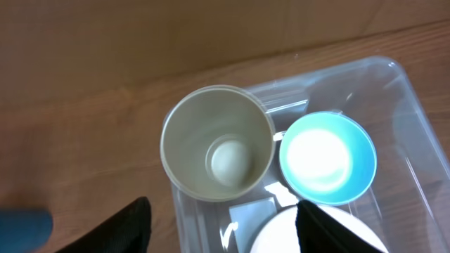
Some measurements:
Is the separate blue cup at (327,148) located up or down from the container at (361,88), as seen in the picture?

down

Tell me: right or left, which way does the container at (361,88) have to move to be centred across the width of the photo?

left

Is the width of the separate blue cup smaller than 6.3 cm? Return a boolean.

false

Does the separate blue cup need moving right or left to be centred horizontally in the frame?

left

